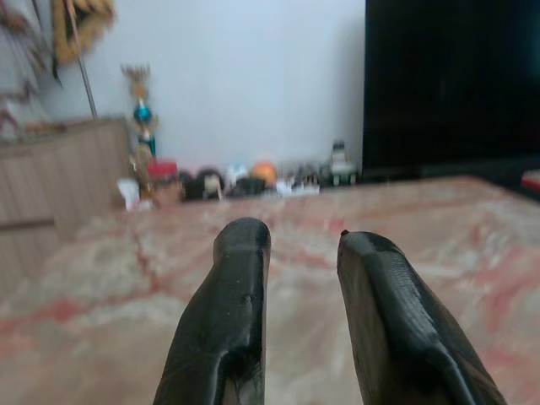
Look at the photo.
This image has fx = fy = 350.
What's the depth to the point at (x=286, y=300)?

About 42.7 centimetres.

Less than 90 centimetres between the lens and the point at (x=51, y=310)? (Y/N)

Y.

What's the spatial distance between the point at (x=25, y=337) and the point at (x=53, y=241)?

About 48.7 centimetres.

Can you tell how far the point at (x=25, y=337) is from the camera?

About 40.0 centimetres.

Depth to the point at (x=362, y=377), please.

About 7.9 centimetres.

